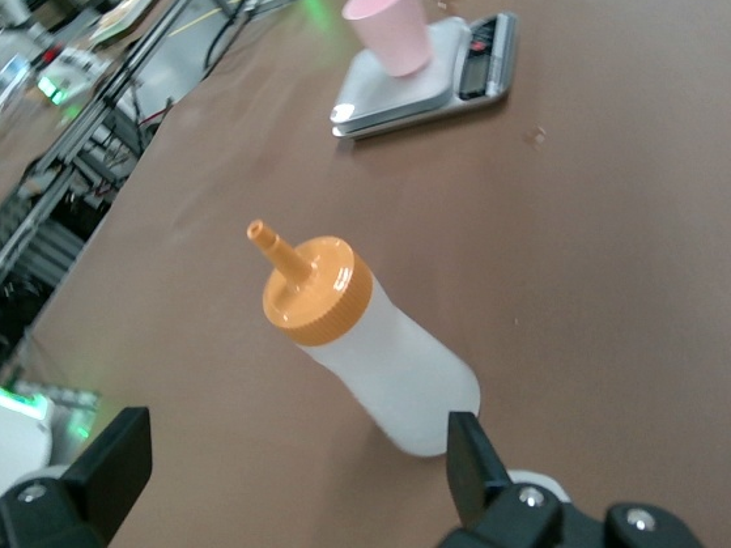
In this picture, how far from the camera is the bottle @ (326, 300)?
9 inches
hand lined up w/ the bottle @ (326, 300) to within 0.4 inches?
No
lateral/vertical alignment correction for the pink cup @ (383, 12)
Right by 2 inches; up by 9 inches
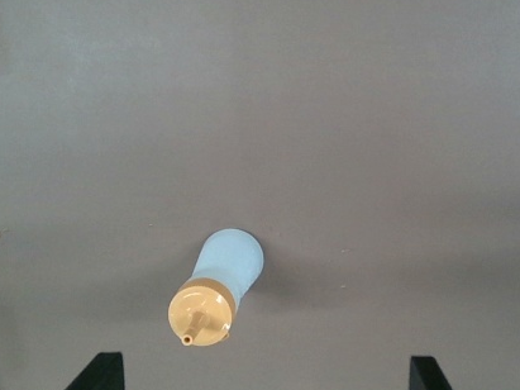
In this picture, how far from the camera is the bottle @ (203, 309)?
16 inches
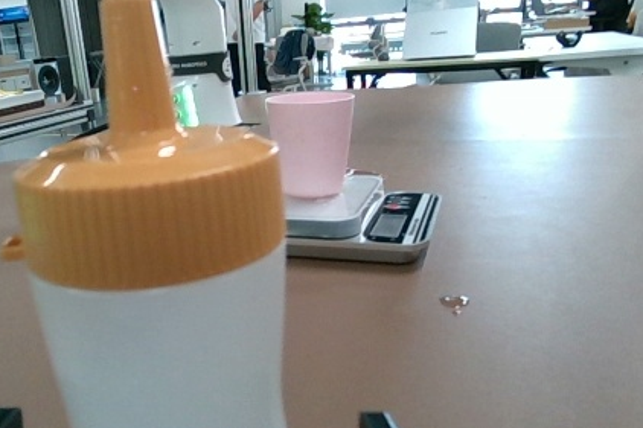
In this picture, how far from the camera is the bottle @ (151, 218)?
4 inches
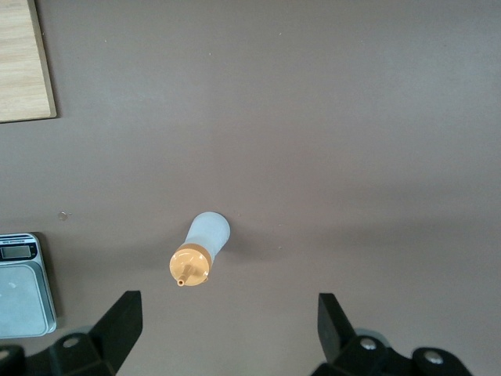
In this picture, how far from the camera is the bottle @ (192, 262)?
15 inches
